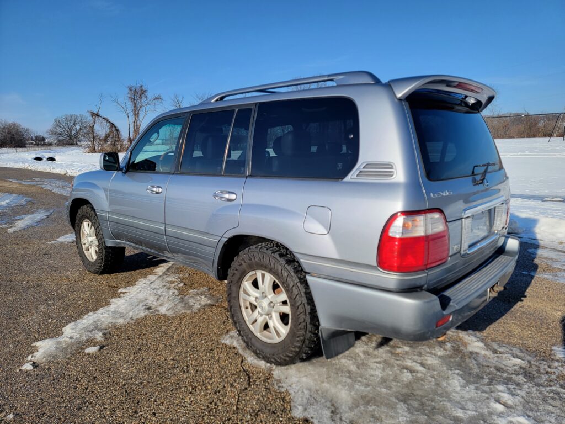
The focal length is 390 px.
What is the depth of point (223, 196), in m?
2.67
